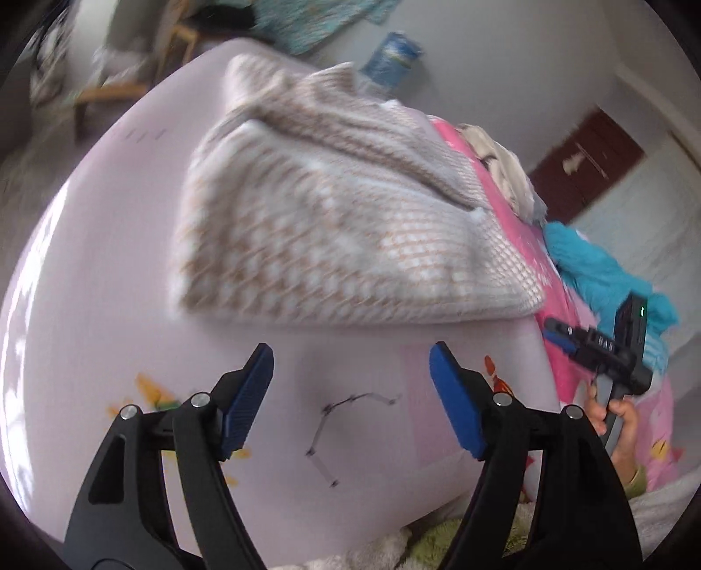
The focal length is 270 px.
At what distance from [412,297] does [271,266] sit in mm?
94

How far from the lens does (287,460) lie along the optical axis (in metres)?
0.105

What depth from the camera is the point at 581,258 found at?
2.138 feet

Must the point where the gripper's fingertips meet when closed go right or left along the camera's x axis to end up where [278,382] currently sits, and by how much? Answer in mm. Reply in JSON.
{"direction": "left", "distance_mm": 37}

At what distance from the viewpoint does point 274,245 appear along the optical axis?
0.141 meters

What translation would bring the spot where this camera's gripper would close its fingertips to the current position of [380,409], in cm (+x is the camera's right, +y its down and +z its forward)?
(1.7, 4.2, 1.7)

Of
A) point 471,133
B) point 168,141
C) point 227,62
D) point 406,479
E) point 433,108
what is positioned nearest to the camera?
point 406,479

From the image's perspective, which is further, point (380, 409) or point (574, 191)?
point (574, 191)

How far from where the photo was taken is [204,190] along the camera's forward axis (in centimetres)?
12.4

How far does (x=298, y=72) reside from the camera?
0.408 metres

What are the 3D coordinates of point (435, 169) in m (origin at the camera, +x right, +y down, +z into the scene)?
(0.113, -0.151, 0.336)

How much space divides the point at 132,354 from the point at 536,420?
16.2 centimetres

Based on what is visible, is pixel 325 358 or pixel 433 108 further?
pixel 433 108

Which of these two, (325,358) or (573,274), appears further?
(573,274)

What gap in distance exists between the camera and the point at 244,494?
0.085 meters

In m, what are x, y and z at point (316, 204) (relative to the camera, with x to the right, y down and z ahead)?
(-0.024, -0.051, 0.175)

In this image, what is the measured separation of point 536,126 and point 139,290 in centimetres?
312.8

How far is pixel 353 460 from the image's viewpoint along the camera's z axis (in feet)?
0.399

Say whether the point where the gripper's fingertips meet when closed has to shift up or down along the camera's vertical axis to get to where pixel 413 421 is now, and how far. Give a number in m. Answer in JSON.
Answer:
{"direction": "down", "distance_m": 0.057}

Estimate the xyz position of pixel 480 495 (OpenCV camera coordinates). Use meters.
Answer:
(0.027, 0.045, 0.038)

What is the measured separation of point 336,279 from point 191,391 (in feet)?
0.320

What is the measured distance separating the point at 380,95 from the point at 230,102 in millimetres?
1615

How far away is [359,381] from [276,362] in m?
0.051

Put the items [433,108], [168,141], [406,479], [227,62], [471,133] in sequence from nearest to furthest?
1. [406,479]
2. [168,141]
3. [227,62]
4. [471,133]
5. [433,108]

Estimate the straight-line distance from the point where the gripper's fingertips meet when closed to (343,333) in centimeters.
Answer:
3.2

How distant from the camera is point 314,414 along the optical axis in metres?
0.125

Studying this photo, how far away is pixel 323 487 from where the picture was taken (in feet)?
0.344
